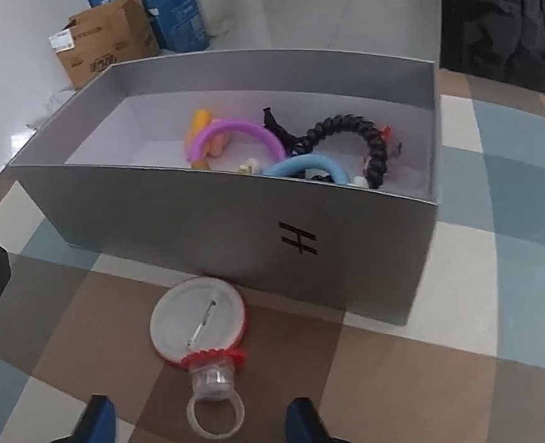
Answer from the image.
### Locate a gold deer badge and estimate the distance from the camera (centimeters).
No gold deer badge in view, so I can't say.

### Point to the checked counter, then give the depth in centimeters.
[475, 370], 12.3 cm

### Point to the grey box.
[243, 219]

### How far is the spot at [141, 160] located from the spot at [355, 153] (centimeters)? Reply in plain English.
Straight line: 13.1 cm.

